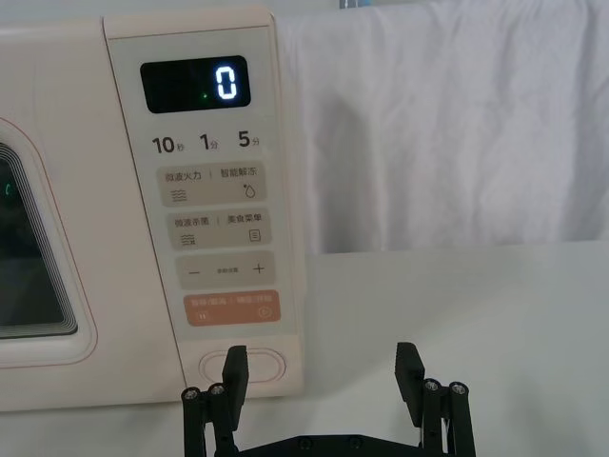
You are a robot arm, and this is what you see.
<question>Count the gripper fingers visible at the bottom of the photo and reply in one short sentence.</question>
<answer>There are two gripper fingers.</answer>
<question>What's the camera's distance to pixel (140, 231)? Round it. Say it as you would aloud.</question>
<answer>twenty-two centimetres</answer>
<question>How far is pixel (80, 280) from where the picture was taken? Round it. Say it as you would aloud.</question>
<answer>twenty-three centimetres</answer>
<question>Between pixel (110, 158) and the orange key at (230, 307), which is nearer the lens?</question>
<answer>pixel (110, 158)</answer>
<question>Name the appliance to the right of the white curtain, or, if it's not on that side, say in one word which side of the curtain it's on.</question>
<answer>Left</answer>
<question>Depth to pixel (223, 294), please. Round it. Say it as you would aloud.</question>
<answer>twenty-three centimetres</answer>
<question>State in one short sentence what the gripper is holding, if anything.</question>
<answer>The gripper isn't holding anything.</answer>
